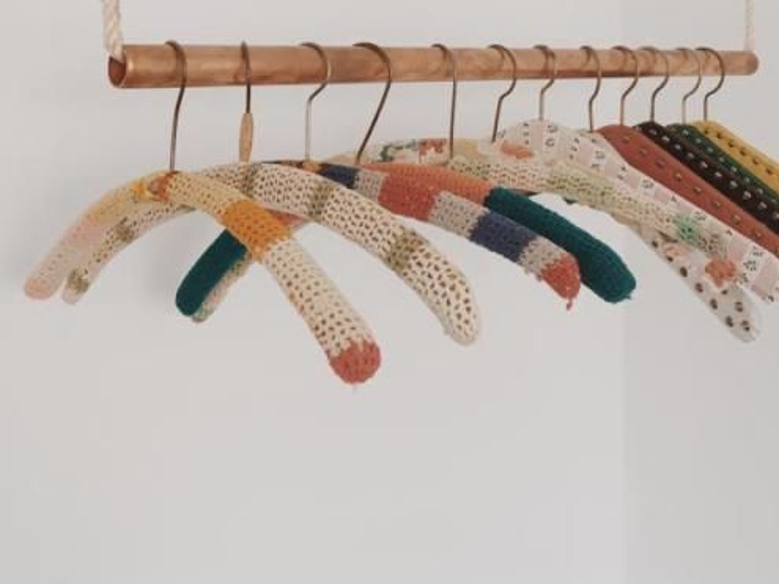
What is the depth value of the crocheted hanger at [295, 214]? (Unit: feet)
4.6 ft.
Identify whichever of the surface at [575, 377] and the surface at [162, 392] lies farther from the camera.
The surface at [575, 377].
Find the real distance, not the image one, between the metal hanger hook at [178, 99] and the copper rod at [402, 59]. (Unit: feet)
0.7 ft.
how far away is the surface at [162, 392] from the crocheted hanger at [295, 214]
(Unit: feet)
1.5 ft.
